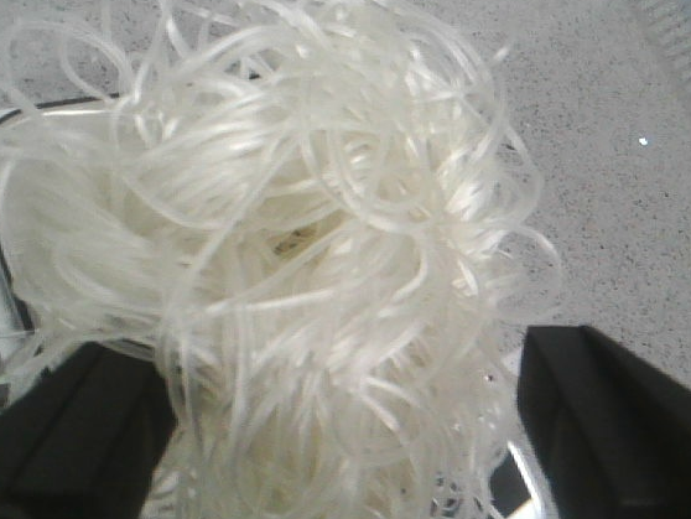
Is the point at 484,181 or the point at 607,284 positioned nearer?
the point at 484,181

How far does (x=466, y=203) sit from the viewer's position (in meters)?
0.133

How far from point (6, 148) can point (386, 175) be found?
0.253 feet

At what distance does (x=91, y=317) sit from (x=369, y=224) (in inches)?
2.04

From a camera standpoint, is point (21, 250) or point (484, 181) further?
point (484, 181)

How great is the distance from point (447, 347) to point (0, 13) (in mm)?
198

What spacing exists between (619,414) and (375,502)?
0.048 meters

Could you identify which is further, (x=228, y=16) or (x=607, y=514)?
(x=228, y=16)

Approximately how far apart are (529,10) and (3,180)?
0.344m

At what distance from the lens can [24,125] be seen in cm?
12.8

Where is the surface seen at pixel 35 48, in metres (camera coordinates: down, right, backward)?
(-0.075, -0.110, -0.215)

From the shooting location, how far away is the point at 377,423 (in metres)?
0.110

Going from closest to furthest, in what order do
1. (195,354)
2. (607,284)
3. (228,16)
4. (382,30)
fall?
(195,354) → (382,30) → (228,16) → (607,284)

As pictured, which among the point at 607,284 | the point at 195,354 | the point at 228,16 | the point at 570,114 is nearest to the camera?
the point at 195,354

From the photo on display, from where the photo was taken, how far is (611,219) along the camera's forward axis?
34.6cm

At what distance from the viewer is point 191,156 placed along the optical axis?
116 millimetres

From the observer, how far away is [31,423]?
8.0cm

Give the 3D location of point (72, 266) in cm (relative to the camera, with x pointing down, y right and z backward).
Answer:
(0.1, -4.9, -11.0)

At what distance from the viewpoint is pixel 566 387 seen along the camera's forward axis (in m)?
0.091

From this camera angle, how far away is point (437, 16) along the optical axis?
331 mm

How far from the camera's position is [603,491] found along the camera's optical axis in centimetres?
7.8

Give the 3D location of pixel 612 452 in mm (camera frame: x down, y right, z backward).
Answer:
(25, 34, -80)

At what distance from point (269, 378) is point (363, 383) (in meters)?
0.017
